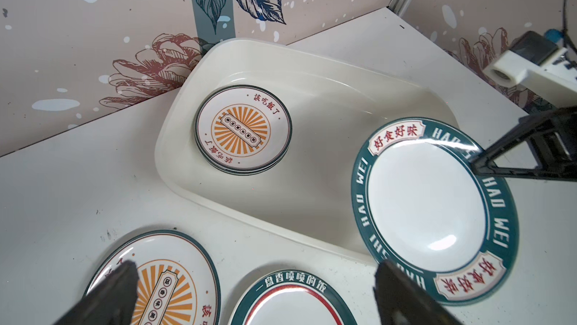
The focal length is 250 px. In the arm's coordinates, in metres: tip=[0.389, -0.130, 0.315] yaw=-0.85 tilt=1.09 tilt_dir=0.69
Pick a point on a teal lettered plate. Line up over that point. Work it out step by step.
Teal lettered plate: pixel (436, 217)
Where the gripper would land: (242, 306)
Gap right in the picture ≈ 0.209 m
Gap up in the picture ≈ 0.068 m
Picture right, in the arm's axes = (cos(yaw), sin(yaw)) = (cos(-0.85), sin(-0.85)) = (0.660, -0.751)
Picture up, in the arm's axes = (-sin(yaw), cos(yaw)) = (0.751, 0.660)
Move = gap right × picture right + gap up × picture up = 0.209 × (0.660, -0.751) + 0.068 × (0.751, 0.660) = (0.189, -0.112) m
Goal = tip + move = (0.389, -0.130) + (0.189, -0.112) = (0.578, -0.242) m
Length of the move = √(0.189² + (-0.112)²) = 0.220 m
Lined up to begin with (within 0.02 m)? 0.220 ≥ 0.02, so no
